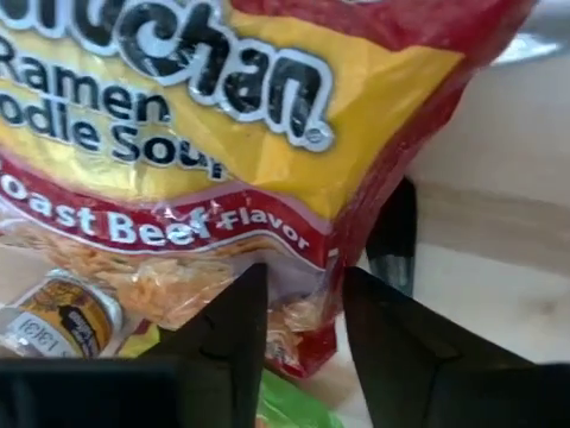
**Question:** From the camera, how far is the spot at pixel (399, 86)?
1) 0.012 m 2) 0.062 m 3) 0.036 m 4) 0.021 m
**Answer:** 2

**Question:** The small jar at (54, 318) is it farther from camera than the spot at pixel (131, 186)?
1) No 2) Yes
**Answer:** 2

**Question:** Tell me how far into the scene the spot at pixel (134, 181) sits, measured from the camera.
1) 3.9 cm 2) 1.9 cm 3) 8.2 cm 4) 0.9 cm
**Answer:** 3

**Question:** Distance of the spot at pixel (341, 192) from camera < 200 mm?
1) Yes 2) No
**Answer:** 1

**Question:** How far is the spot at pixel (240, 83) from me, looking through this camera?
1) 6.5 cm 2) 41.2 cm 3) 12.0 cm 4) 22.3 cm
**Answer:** 1

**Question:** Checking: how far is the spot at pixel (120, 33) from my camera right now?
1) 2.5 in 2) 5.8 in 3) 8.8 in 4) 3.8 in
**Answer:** 1

